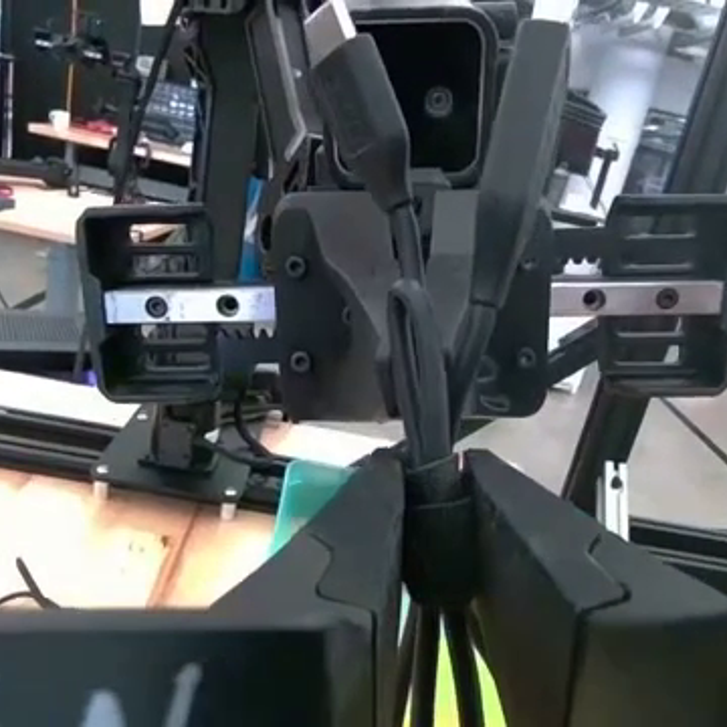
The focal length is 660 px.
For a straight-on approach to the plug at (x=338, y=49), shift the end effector 0.017 metres left and 0.069 metres up.
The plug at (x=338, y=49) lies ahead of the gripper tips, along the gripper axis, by 0.026 metres.
